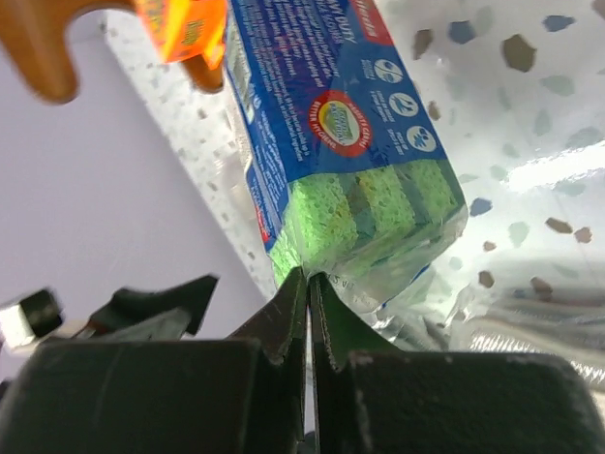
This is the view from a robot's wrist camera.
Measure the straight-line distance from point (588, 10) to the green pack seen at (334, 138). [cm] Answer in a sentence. Between point (588, 10) and the green pack seen at (334, 138), the distance is 12.7 cm.
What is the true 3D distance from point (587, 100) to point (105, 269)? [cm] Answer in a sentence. Measured point to point, point (587, 100) and point (105, 269) are 71.3 cm apart.
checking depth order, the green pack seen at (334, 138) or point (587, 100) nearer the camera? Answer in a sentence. Out of the green pack seen at (334, 138) and point (587, 100), closest to the camera is the green pack seen at (334, 138).
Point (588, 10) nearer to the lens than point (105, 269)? yes
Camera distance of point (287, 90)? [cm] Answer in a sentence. In camera coordinates, point (287, 90) has a depth of 13.4 cm.
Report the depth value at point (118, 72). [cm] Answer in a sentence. By my estimate, point (118, 72) is 73.7 cm from the camera.
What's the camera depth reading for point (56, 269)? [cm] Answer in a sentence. The camera is separated from point (56, 269) by 65.0 cm.
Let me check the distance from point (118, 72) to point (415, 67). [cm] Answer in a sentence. The segment joining point (118, 72) and point (415, 67) has a length of 68.9 cm.
